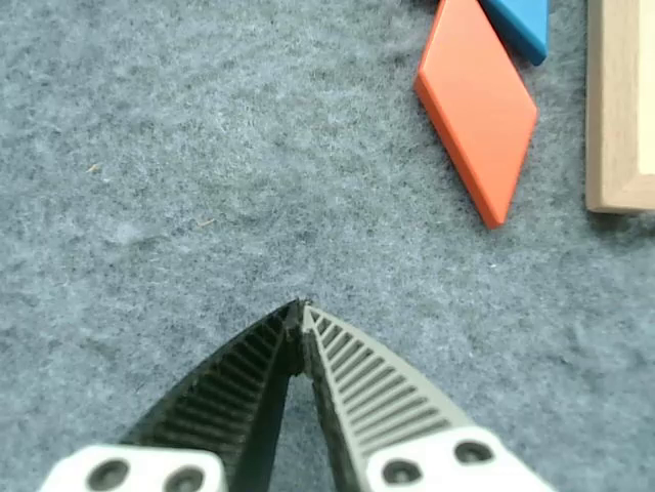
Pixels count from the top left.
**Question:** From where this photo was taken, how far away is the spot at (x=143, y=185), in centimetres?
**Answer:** 14 cm

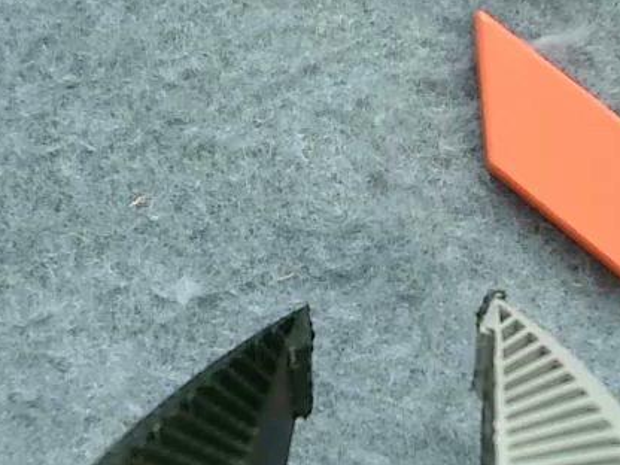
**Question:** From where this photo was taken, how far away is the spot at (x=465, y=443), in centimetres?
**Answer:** 15 cm

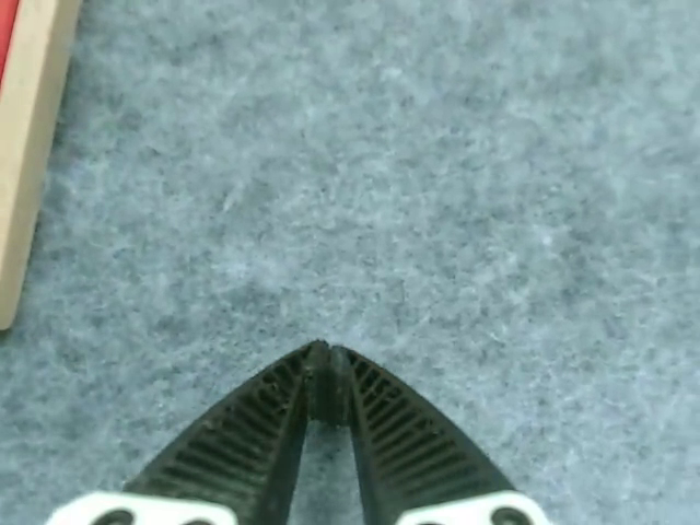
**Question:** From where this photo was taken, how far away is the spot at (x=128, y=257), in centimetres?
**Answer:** 12 cm

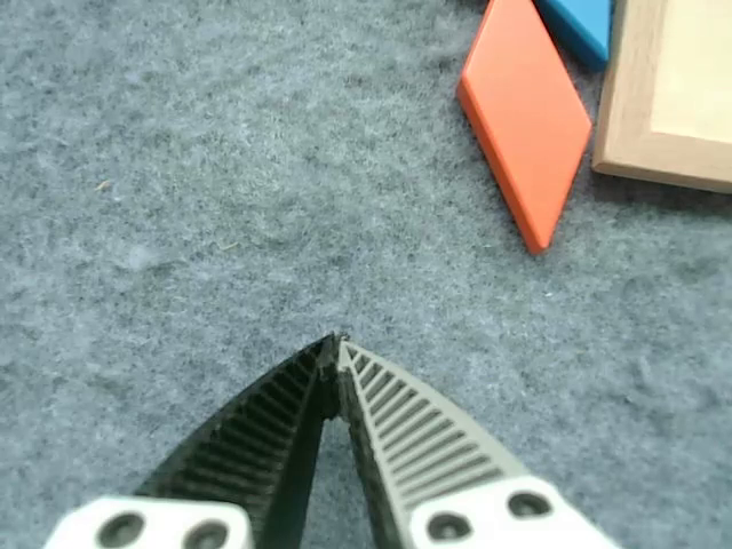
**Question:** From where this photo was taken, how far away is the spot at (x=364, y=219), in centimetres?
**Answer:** 14 cm

